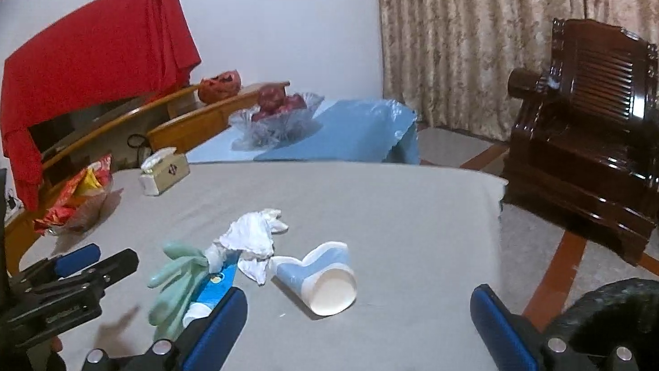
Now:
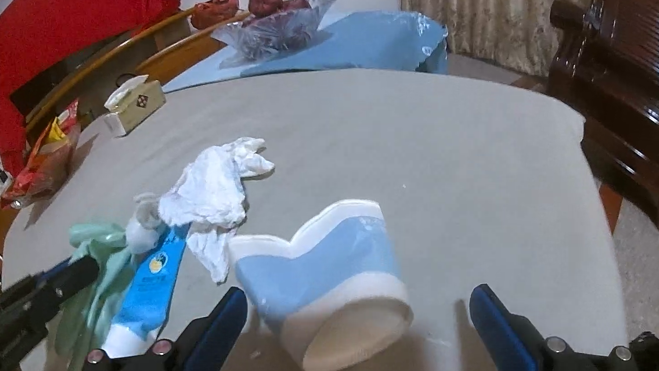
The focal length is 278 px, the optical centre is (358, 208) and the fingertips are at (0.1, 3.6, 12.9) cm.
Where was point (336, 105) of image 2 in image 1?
[325, 189]
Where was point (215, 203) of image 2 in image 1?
[256, 244]
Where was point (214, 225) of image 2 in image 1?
[256, 256]
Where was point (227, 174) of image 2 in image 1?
[262, 229]
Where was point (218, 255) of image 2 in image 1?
[259, 271]
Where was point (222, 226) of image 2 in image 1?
[260, 257]
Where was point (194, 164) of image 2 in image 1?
[237, 222]
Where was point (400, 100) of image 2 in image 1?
[366, 186]
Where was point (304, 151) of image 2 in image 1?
[306, 218]
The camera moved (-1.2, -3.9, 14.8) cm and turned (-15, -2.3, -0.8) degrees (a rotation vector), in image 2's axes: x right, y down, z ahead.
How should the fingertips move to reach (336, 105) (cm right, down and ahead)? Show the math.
In image 1: (325, 189)
Lens distortion: small
With the camera's turn undone = (325, 189) rotated by (15, 2.3, 0.8) degrees = (336, 113)
Shift in y = 113 − 105 = 8 px, too small to triangulate
Estimated depth ≈ 27.2 cm
Right of the camera ≈ -2.3 cm
Down from the camera ≈ -10.6 cm
Offset = (right, down, depth) − fingertips = (-2.3, -10.6, 27.2) − (0.1, 3.6, 12.9) = (-2.4, -14.2, 14.3) cm
If I closed now, would that point be between the fingertips? no
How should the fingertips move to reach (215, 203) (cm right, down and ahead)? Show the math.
In image 1: (256, 244)
Lens distortion: too large to triangulate
Estimated depth ≈ 16.7 cm
Right of the camera ≈ -9.5 cm
Down from the camera ≈ -0.3 cm
Offset = (right, down, depth) − fingertips = (-9.5, -0.3, 16.7) − (0.1, 3.6, 12.9) = (-9.6, -3.9, 3.8) cm
If I closed now, would that point be between the fingertips? no
